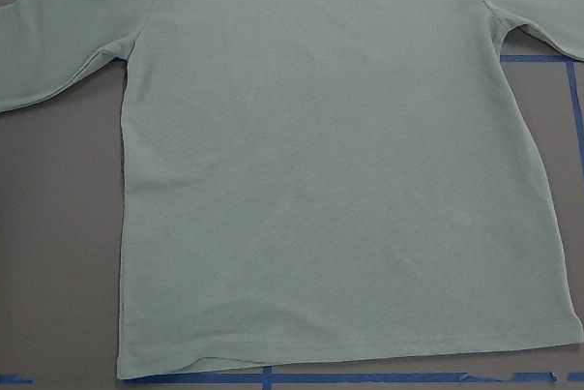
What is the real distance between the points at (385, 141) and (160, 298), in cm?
33.3
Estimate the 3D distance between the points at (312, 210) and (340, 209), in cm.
3.4
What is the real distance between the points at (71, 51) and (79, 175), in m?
0.174
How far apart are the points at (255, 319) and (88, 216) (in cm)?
24.0
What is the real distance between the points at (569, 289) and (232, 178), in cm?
42.0
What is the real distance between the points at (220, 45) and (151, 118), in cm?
13.6
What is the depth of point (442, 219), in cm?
82.1
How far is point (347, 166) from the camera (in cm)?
84.5
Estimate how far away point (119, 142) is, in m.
0.847
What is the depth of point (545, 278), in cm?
79.4
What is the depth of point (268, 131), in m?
0.856
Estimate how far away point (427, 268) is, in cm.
79.8
